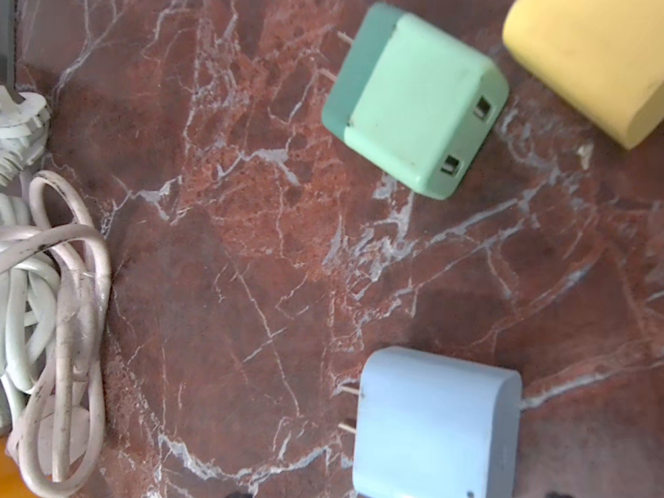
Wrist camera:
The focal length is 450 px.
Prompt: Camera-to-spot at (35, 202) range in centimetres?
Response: 31.2

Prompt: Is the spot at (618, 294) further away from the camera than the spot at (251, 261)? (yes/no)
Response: No.

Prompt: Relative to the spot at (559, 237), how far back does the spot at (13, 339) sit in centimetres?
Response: 12.5

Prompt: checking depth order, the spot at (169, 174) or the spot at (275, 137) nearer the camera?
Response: spot at (275, 137)

